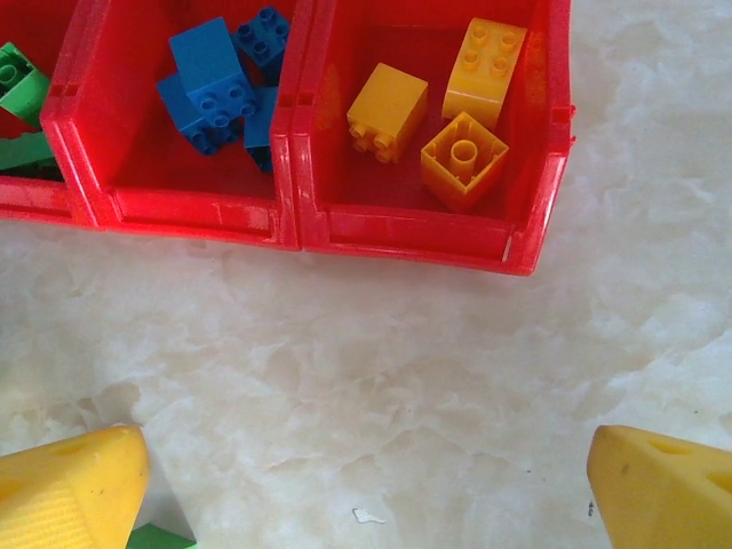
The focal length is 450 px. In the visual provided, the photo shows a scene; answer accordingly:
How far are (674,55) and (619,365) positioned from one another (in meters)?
0.195

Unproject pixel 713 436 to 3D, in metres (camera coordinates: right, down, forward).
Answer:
(0.174, 0.079, 0.224)

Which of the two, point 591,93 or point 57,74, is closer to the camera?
point 57,74

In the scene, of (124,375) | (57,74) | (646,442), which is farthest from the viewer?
(124,375)

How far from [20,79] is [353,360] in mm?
272

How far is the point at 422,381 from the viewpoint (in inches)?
9.74

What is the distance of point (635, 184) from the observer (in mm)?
259

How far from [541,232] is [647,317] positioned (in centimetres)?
8.8

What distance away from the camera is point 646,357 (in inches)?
9.30

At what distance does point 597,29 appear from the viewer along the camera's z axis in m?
0.284

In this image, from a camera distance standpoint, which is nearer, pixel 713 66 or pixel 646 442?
pixel 646 442

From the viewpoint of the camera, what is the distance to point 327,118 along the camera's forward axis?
221 millimetres

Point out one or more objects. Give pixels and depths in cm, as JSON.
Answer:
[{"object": "tray already held green bricks", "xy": [17, 80], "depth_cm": 27.7}]

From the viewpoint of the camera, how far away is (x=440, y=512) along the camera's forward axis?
231 mm

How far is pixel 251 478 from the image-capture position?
0.807ft

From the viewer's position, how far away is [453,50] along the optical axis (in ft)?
0.948

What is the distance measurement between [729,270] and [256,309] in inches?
10.41

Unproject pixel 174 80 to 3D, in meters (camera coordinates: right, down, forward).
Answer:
(-0.116, -0.120, 0.270)
